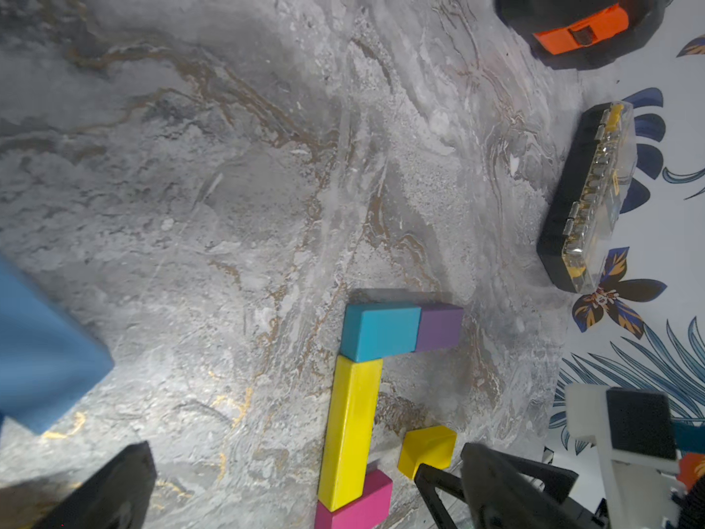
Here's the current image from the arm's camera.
**Does the teal block at (381, 327) surpass 7 cm in width?
Options: Yes | No**
No

